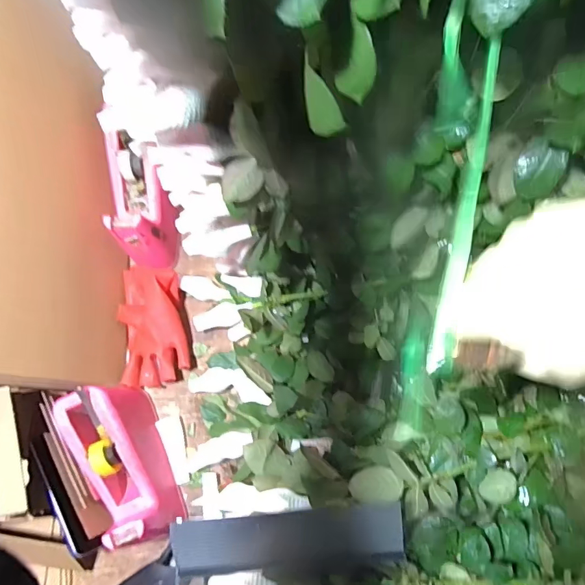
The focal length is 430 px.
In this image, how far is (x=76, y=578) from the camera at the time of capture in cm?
56.0

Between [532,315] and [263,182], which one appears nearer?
[532,315]

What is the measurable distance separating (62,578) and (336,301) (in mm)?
509

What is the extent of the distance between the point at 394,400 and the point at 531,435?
0.542 ft

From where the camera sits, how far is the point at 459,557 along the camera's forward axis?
38.0 cm

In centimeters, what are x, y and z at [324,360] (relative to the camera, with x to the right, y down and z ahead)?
(4.3, 9.0, 54.2)

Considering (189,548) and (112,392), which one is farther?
(112,392)

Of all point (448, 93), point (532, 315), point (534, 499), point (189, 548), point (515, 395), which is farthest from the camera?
point (515, 395)

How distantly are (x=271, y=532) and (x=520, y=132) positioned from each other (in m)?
0.44

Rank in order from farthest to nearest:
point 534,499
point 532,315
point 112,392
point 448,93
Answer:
point 112,392 → point 534,499 → point 448,93 → point 532,315

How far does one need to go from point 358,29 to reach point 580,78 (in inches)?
7.21

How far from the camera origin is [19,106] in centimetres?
55.5

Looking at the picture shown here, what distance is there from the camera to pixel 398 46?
1.161ft

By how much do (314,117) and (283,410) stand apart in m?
0.32

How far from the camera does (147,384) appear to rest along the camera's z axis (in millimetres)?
609

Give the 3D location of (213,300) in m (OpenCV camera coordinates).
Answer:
(-0.108, 0.018, 0.647)

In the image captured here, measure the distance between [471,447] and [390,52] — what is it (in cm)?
38.0

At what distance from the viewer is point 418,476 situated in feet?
1.38

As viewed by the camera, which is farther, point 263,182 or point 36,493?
point 36,493

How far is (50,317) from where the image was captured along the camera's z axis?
1.805ft

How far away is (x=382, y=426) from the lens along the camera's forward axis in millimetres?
492

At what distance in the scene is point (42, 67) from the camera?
22.67 inches

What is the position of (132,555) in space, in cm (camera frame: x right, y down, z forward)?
(-21.3, 35.6, 56.0)
